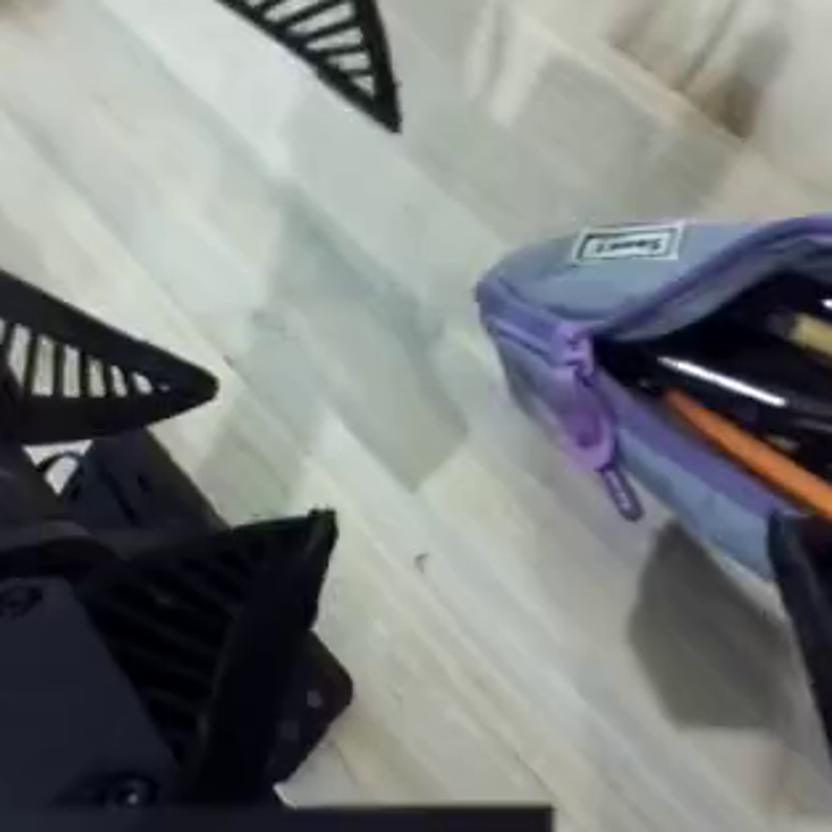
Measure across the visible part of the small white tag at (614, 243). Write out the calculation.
Actual size ≈ 3.8 cm
Edge pixels: (572, 246), (678, 240)
Size in pixels = sqrt((678 - 572)^2 + (246 - 240)^2) = 106 px
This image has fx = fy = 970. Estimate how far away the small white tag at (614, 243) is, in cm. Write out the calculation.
Depth = focal length * actual size / size in pixels = 970 * 3.8 / 106 = 34.8 cm
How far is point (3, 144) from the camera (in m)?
0.571
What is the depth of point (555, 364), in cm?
30.0
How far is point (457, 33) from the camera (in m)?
0.436
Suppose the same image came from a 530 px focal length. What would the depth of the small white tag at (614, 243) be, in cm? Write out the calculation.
Depth = focal length * actual size / size in pixels = 530 * 3.8 / 106 = 19.0 cm
